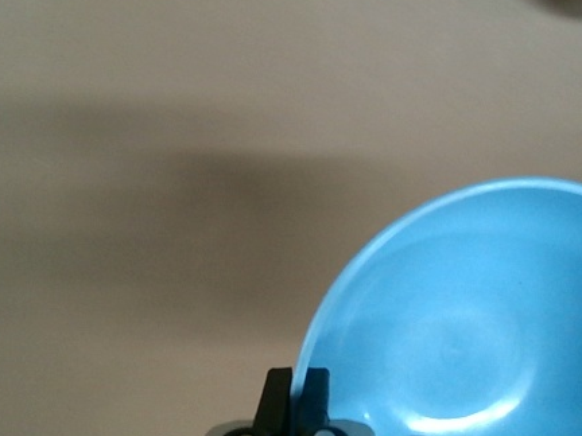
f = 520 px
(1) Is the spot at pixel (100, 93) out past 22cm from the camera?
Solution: Yes.
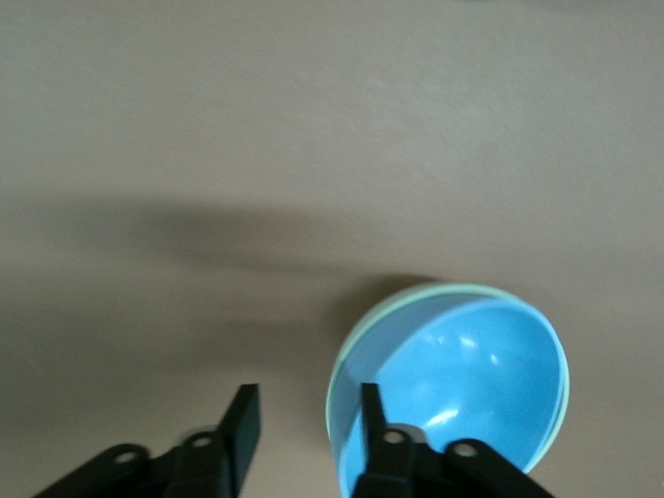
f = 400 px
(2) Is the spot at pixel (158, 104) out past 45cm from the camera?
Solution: No.
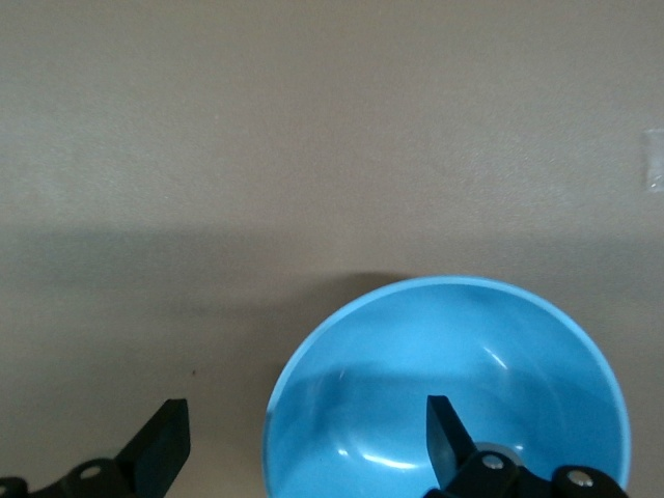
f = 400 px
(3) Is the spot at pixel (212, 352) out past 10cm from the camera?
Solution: Yes.
